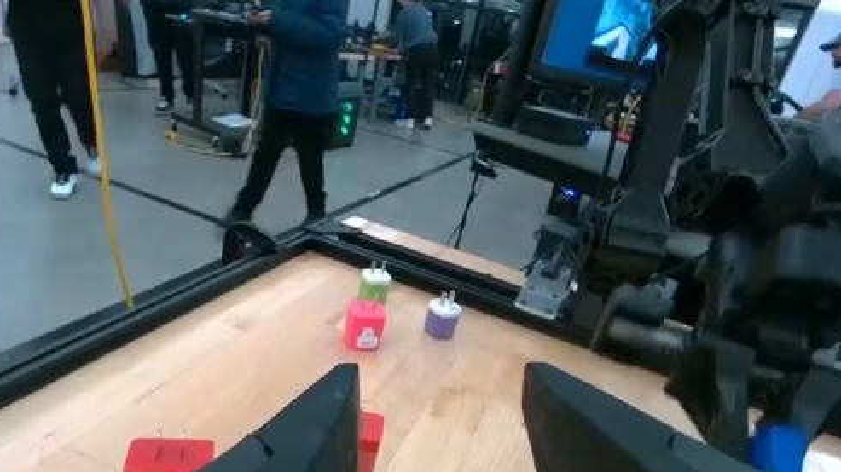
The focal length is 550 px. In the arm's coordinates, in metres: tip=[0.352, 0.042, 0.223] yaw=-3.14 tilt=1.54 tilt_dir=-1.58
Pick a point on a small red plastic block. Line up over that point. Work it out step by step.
Small red plastic block: at (162, 459)
Where the gripper would land: below the picture
Offset right in the picture ≈ -0.102 m
Offset up in the picture ≈ 0.150 m
Picture right, in the arm's axes = (cos(yaw), sin(yaw)) = (cos(-3.14), sin(-3.14)) = (-1.000, -0.002)
Picture up, in the arm's axes = (-sin(yaw), cos(yaw)) = (0.002, -1.000)
Move = offset right * picture right + offset up * picture up = -0.102 * (-1.000, -0.002) + 0.150 * (0.002, -1.000) = (0.102, -0.150) m
Target = tip + move = (0.352, 0.042) + (0.102, -0.150) = (0.454, -0.108) m
Distance to move = sqrt(0.102^2 + (-0.150)^2) = 0.181 m
Lined up before moving (within 0.02 m)? 0.181 >= 0.02, so no
